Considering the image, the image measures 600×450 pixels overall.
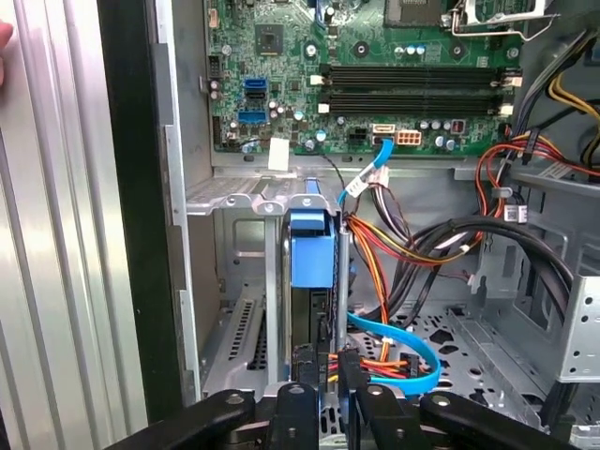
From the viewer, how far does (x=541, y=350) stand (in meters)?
0.266

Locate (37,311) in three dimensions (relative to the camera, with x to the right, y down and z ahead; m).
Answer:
(-0.264, 0.083, 0.369)

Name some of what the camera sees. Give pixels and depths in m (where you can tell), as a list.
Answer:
- disk (310, 282): 0.191 m
- flat light-blue cable (403, 341)

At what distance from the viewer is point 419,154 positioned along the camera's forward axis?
12.45 inches

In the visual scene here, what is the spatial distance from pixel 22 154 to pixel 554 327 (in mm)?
452

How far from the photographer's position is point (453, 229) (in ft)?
0.941

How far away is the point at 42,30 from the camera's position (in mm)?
305

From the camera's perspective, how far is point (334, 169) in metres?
0.327

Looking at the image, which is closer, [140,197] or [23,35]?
[140,197]

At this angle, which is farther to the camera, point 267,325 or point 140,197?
point 267,325

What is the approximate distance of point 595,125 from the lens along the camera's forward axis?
318mm

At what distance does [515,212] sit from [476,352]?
11.6cm

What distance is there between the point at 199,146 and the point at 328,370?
18.9cm

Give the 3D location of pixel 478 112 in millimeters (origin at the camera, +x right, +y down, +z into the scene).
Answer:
(146, -96, 301)

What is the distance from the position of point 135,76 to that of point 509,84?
271 millimetres

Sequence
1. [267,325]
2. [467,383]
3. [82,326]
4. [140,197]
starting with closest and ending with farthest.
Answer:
[140,197] < [267,325] < [467,383] < [82,326]

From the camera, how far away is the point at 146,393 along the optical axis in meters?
0.188

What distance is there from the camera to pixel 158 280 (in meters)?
0.173
